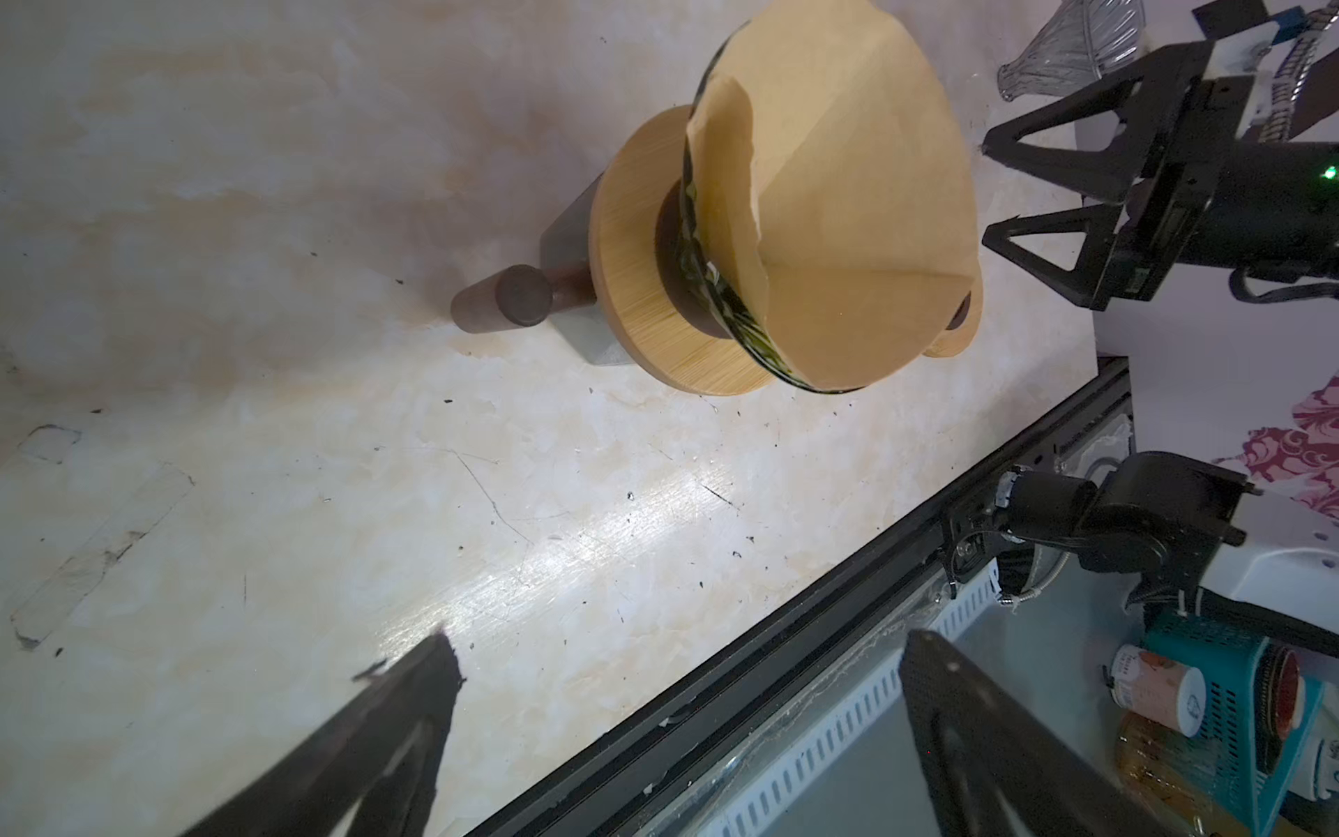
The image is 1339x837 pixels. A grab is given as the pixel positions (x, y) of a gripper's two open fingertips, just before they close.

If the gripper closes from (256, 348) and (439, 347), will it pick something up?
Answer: No

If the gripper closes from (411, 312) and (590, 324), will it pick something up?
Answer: Yes

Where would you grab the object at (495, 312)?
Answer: [[498, 365], [501, 250]]

